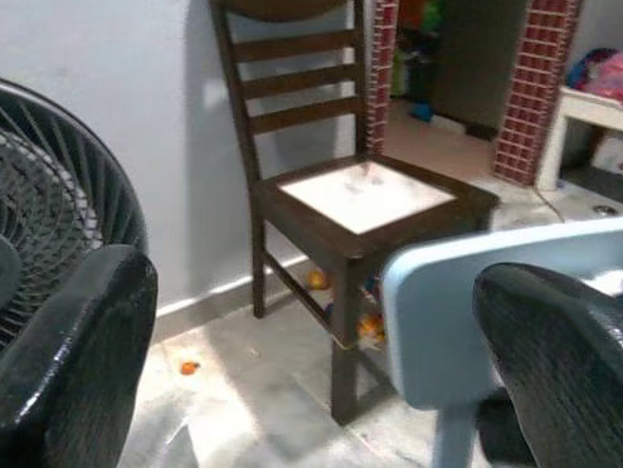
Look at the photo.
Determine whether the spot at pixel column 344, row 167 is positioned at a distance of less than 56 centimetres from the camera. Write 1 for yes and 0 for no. 0
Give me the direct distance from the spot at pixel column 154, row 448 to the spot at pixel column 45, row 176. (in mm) 856
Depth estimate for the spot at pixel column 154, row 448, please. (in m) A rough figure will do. 1.07
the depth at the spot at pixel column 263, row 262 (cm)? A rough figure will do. 132
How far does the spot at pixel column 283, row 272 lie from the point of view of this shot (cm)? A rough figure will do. 122
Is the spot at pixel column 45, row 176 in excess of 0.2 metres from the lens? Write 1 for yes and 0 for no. 1
